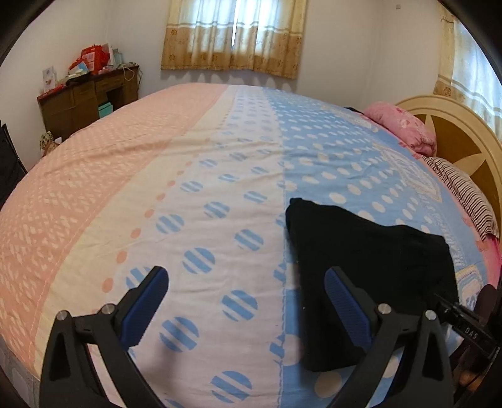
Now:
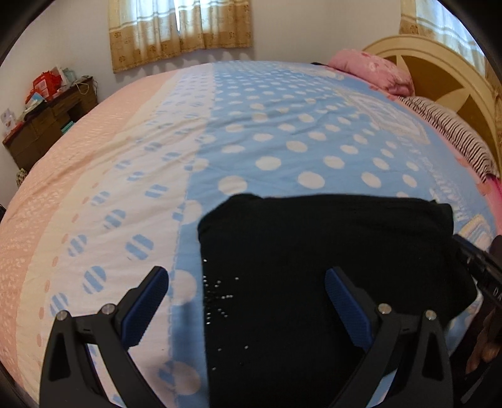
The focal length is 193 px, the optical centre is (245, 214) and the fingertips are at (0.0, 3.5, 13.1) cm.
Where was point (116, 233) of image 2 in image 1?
[221, 223]
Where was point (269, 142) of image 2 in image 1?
[334, 181]
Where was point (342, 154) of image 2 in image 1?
[383, 202]
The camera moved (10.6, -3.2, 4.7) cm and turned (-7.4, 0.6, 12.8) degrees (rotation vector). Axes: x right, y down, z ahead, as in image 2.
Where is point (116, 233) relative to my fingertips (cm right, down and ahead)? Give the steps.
Same point in image 1: (221, 223)
Lens distortion: too large to triangulate
Depth by eye ≈ 17.0 cm
Right of the camera ≈ -13.5 cm
Down from the camera ≈ 2.0 cm
Offset = (right, down, depth) − fingertips = (-13.5, 2.0, 17.0) − (0.0, 3.5, 13.1) = (-13.5, -1.5, 3.9) cm
Between the fingers? no
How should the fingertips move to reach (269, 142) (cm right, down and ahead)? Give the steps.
Same point in image 1: (334, 181)
Lens distortion: too large to triangulate
Depth by eye ≈ 27.0 cm
Right of the camera ≈ 3.6 cm
Down from the camera ≈ -10.8 cm
Offset = (right, down, depth) − fingertips = (3.6, -10.8, 27.0) − (0.0, 3.5, 13.1) = (3.6, -14.3, 13.9) cm
Between the fingers? no
